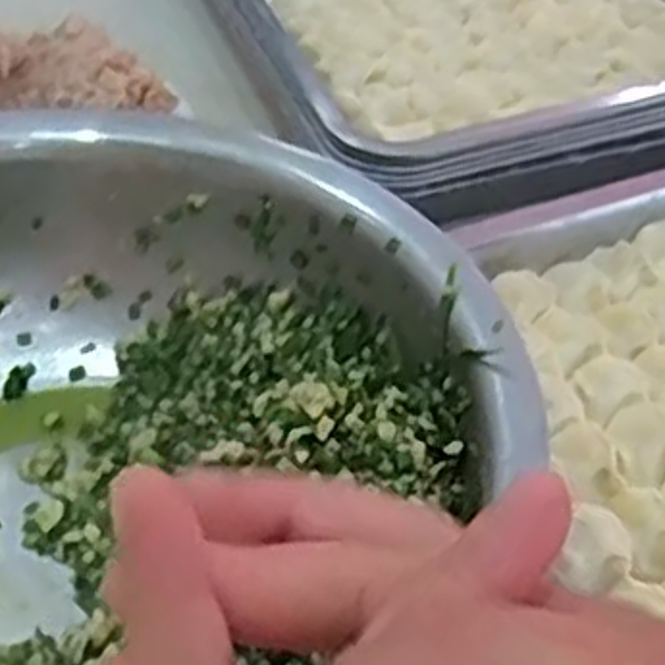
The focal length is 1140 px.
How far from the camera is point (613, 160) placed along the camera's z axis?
23.67 inches

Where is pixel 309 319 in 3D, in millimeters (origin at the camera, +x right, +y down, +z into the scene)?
(-9, -6, 494)

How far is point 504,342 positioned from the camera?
16.32 inches

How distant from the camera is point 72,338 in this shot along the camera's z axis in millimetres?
536

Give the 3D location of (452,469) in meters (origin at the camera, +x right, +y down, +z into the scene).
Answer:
(0.044, 0.049, 0.416)

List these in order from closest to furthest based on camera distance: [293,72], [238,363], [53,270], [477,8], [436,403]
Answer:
[436,403]
[238,363]
[53,270]
[293,72]
[477,8]

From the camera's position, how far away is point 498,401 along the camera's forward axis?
1.332 ft

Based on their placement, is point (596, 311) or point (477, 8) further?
point (477, 8)

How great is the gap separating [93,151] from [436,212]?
6.75 inches

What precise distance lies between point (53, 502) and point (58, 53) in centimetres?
26.3

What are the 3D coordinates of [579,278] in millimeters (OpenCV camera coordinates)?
(123, -27, 560)

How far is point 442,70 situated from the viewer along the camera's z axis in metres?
0.641

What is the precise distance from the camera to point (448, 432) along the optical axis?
420 mm

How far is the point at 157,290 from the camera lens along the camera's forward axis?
53.8cm

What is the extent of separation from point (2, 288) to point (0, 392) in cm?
4.7

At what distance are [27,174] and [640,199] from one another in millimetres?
301

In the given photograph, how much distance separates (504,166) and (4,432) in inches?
10.66

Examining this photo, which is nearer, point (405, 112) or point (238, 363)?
point (238, 363)

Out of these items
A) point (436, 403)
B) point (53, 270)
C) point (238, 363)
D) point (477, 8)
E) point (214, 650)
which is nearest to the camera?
point (214, 650)

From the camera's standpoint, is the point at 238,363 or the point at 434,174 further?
the point at 434,174

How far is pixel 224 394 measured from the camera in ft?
1.528

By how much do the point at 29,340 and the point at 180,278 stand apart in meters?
0.073

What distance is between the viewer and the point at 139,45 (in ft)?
2.529
